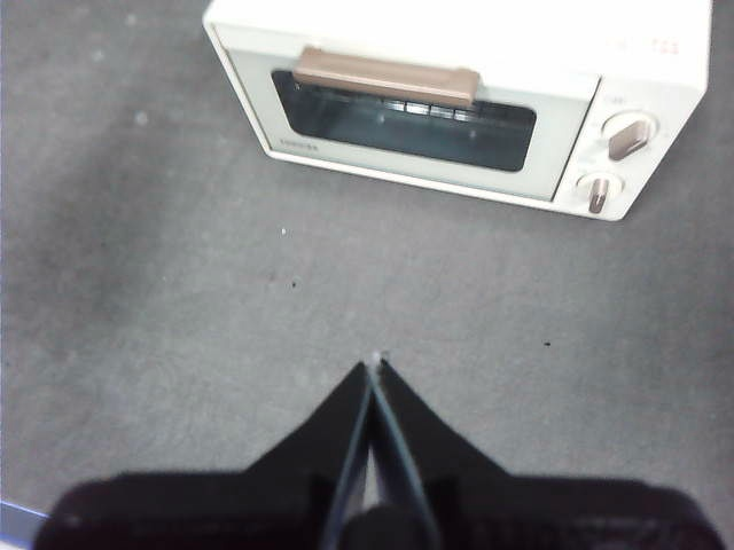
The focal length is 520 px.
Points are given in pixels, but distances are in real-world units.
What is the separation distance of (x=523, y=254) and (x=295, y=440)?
0.455 meters

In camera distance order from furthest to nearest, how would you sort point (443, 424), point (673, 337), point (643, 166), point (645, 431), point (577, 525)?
1. point (673, 337)
2. point (645, 431)
3. point (643, 166)
4. point (443, 424)
5. point (577, 525)

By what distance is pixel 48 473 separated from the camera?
1.505 feet

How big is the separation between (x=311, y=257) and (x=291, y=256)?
2.0 centimetres

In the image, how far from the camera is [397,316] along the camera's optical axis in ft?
1.625

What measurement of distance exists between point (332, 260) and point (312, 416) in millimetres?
429

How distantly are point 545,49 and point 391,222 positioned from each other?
0.767ft

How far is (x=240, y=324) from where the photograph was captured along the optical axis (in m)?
0.502

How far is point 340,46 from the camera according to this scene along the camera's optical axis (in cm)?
37.8

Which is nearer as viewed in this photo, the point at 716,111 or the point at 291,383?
the point at 291,383

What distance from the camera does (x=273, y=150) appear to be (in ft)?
1.773

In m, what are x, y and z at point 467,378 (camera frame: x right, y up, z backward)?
(0.082, -0.095, -0.467)

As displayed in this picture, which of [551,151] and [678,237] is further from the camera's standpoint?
[678,237]

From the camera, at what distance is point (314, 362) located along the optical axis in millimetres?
482

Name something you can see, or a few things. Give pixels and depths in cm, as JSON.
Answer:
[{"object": "oven", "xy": [459, 92], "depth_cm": 35.8}]

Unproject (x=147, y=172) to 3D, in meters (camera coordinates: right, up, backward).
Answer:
(-0.256, 0.113, -0.581)

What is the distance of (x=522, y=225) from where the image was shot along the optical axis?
52.6 cm

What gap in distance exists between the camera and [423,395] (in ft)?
1.522
